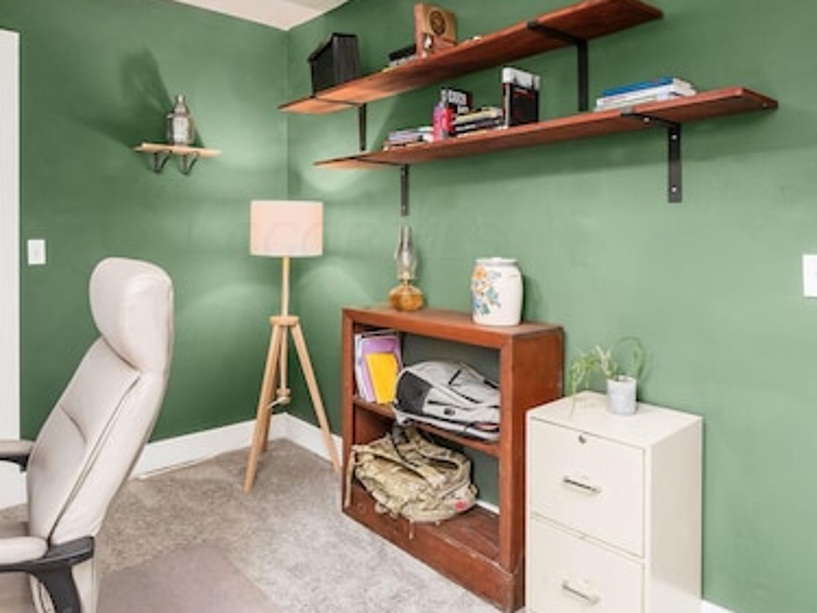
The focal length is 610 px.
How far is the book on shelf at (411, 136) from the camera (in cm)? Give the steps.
Opposite edges: (385, 140), (432, 132)
Physical span: about 19.8 cm
Apparent span = sqrt((432 - 385)^2 + (140 - 132)^2) = 48 px
Depth = focal length * physical span / apparent span = 610 * 19.8 / 48 = 251.6 cm
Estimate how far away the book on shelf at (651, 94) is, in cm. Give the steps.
Opposite edges: (594, 104), (691, 83)
Physical span: about 28.3 cm
Apparent span = sqrt((691 - 594)^2 + (104 - 83)^2) = 99 px
Depth = focal length * physical span / apparent span = 610 * 28.3 / 99 = 174.4 cm
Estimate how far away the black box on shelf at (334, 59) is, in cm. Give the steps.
Opposite edges: (333, 32), (333, 88)
Physical span: about 26.0 cm
Apparent span = 88 - 32 = 56 px
Depth = focal length * physical span / apparent span = 610 * 26.0 / 56 = 283.2 cm
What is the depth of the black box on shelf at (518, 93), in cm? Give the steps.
Opposite edges: (515, 67), (515, 127)
Physical span: about 21.1 cm
Apparent span = 127 - 67 = 60 px
Depth = focal length * physical span / apparent span = 610 * 21.1 / 60 = 214.5 cm
